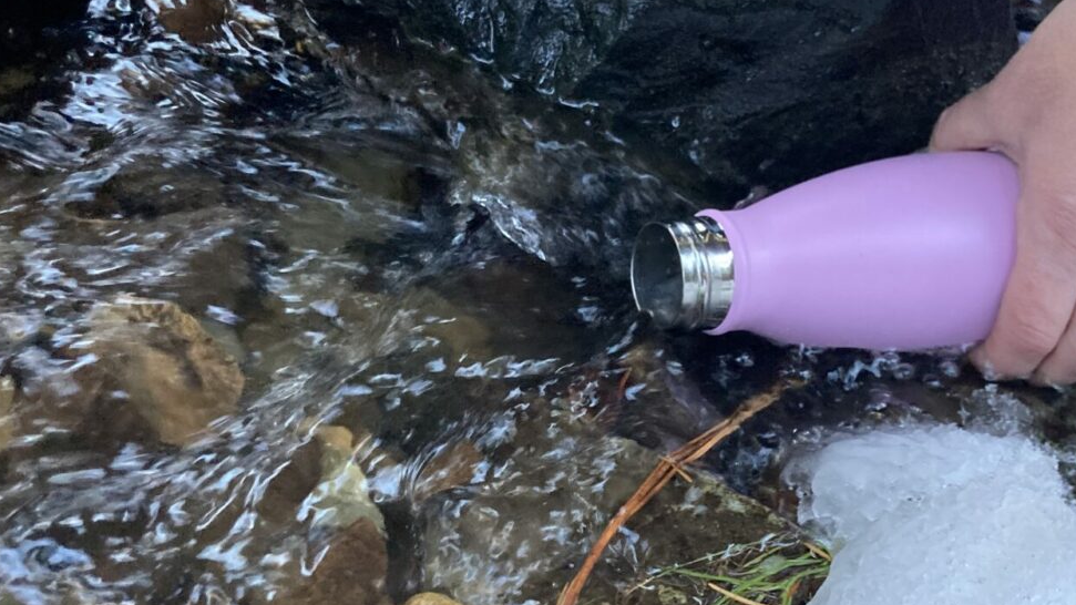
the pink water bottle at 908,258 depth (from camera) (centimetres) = 65
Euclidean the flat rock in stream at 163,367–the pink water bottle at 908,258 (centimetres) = 29
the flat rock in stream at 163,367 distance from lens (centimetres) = 65
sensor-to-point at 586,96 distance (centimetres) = 72
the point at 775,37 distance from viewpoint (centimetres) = 71
